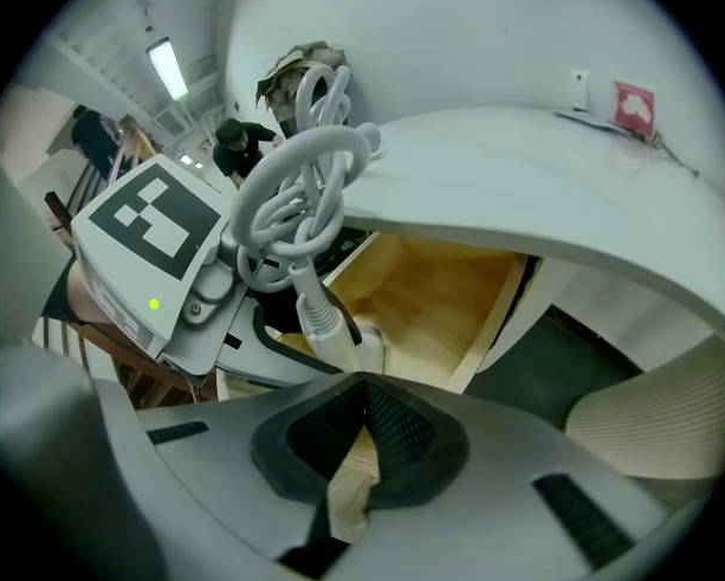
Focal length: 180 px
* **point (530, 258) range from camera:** 161 mm.
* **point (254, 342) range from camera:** 97 mm.
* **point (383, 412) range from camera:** 86 mm.
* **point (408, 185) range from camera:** 90 mm.
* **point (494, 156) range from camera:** 83 mm.
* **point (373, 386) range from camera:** 95 mm.
